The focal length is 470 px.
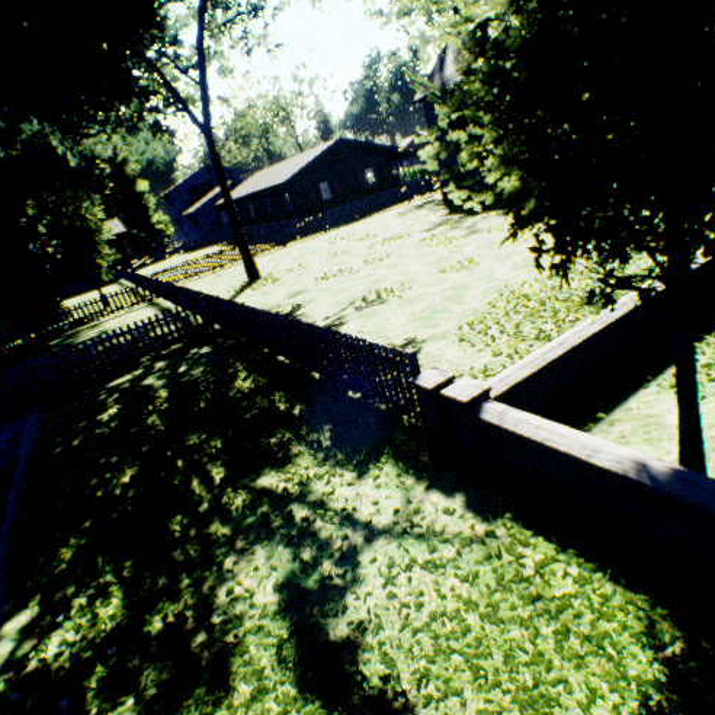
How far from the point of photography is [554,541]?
15.1ft

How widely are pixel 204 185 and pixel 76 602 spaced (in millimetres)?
69480

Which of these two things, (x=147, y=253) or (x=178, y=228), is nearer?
(x=147, y=253)

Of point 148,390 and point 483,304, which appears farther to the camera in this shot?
point 148,390

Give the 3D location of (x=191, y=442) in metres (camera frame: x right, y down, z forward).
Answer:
(-3.13, 1.58, 8.70)

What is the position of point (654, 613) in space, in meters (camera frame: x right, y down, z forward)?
(2.32, 2.00, 3.86)

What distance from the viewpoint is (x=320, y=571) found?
16.8ft

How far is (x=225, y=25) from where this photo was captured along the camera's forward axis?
20.0 m

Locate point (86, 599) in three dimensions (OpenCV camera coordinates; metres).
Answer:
(-3.23, 2.86, 5.57)

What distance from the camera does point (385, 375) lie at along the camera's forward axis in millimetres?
7381

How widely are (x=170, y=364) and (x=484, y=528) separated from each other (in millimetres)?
11273

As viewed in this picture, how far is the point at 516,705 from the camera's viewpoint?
139 inches

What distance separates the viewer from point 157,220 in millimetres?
58026

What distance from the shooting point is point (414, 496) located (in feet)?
19.1

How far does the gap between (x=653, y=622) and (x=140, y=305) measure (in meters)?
27.4

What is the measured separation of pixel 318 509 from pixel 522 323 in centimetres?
599

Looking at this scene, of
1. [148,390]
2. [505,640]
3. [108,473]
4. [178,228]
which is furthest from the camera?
[178,228]

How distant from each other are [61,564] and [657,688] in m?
6.76

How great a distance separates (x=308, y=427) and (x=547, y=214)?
520 cm

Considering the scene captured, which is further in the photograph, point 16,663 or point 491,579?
point 16,663

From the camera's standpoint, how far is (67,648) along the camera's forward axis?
5.01 metres

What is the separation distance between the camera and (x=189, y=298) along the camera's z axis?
18962mm

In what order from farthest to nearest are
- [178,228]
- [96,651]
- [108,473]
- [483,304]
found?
[178,228] → [483,304] → [108,473] → [96,651]
